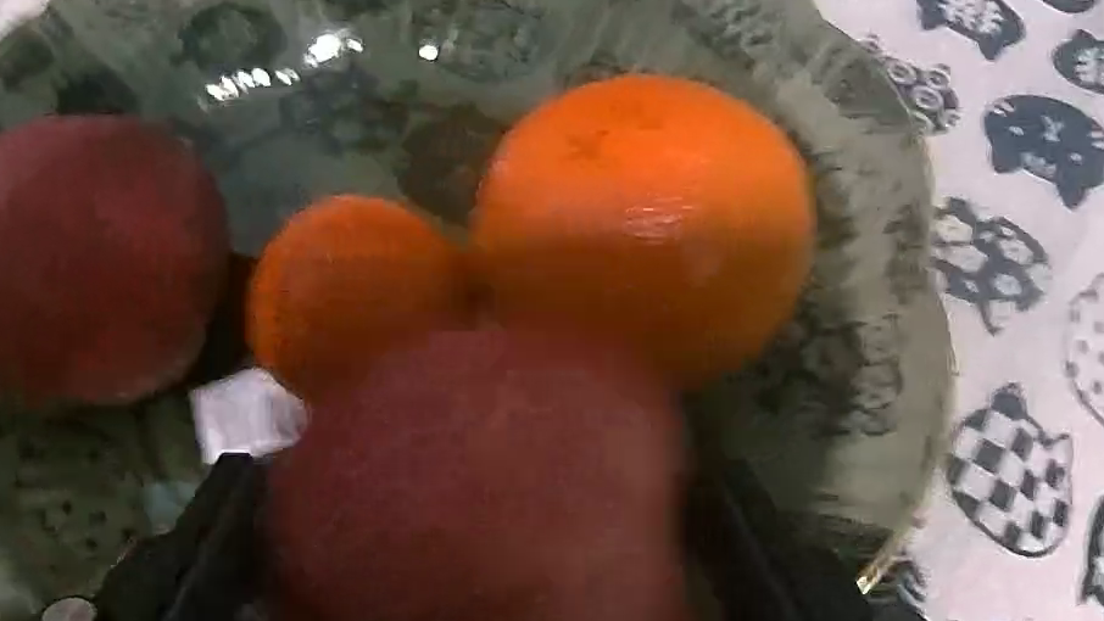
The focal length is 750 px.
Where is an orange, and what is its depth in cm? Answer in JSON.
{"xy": [645, 211], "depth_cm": 12.3}
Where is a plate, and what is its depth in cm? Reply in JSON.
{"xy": [347, 23], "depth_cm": 22.6}
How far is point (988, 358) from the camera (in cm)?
14.2
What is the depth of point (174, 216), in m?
0.145
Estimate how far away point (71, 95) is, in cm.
21.1
